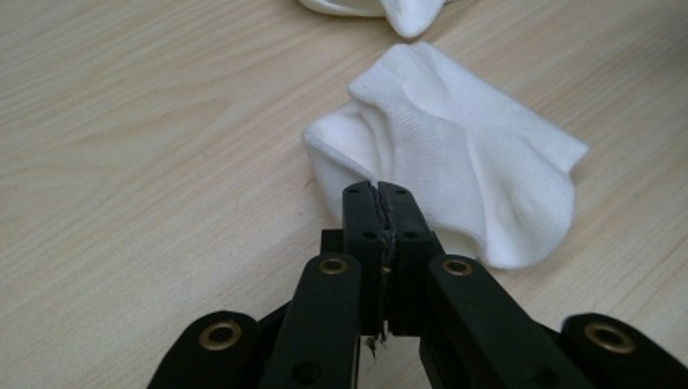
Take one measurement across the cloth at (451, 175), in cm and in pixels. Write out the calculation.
True size ≈ 9.1 cm
Edge pixels: (344, 106), (558, 244)
Apparent size = sqrt((558 - 344)^2 + (244 - 106)^2) = 255 px
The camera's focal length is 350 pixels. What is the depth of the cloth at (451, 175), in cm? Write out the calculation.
Distance = focal length * true size / apparent size = 350 * 9.1 / 255 = 12.5 cm
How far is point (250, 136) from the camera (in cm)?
15.3
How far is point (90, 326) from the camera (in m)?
0.12
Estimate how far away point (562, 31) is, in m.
0.18
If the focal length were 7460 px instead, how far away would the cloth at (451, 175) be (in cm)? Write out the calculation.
Distance = focal length * true size / apparent size = 7460 * 9.1 / 255 = 266.2 cm
